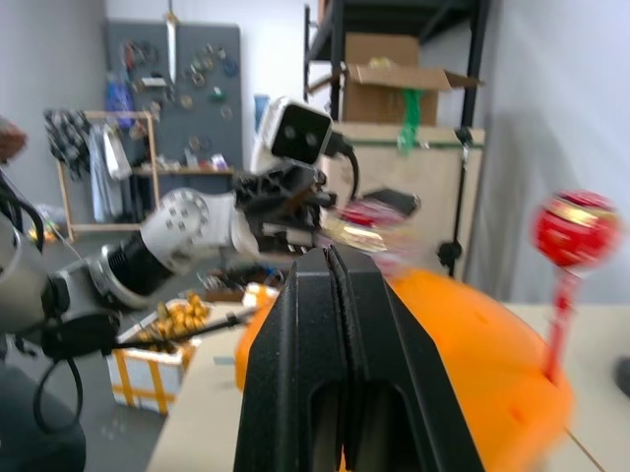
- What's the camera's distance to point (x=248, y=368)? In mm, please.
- The camera is 63 mm from point (x=248, y=368).
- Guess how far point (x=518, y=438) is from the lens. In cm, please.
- Depth: 13.8 cm.
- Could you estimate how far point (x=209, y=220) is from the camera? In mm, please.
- The depth is 330 mm.
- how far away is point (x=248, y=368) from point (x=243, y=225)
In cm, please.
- It comes to 25.0 cm.
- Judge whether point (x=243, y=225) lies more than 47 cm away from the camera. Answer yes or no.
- No
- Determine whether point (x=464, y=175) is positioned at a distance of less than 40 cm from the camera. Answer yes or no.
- No
